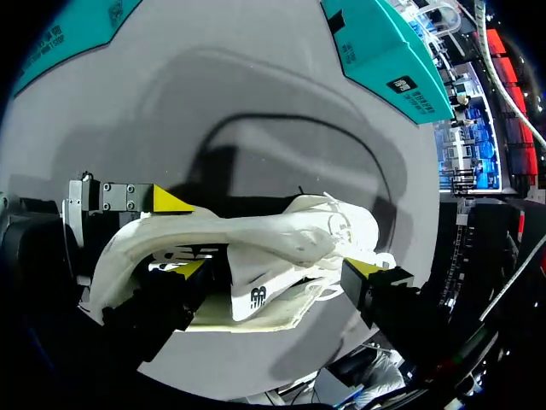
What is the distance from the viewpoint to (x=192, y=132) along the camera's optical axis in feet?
0.540

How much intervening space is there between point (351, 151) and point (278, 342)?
12.56 inches

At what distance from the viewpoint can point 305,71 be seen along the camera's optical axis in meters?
0.225

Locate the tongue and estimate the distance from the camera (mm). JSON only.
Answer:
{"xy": [260, 295], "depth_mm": 96}

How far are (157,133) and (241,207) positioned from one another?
0.121 m

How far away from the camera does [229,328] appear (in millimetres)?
89

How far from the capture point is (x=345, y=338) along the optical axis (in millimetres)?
281

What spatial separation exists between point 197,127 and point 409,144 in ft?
1.573

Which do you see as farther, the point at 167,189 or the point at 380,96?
the point at 380,96

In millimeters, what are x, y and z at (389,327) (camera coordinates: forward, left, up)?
(49, -47, -55)

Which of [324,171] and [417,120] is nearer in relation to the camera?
[324,171]

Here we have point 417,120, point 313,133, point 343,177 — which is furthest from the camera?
point 417,120

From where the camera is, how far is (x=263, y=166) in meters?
0.199

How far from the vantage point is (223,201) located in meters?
0.181

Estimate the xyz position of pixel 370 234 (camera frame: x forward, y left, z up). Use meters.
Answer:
(0.199, -0.116, -0.047)

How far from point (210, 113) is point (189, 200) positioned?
0.095m

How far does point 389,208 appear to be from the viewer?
31.5cm

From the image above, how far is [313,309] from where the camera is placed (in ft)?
0.775
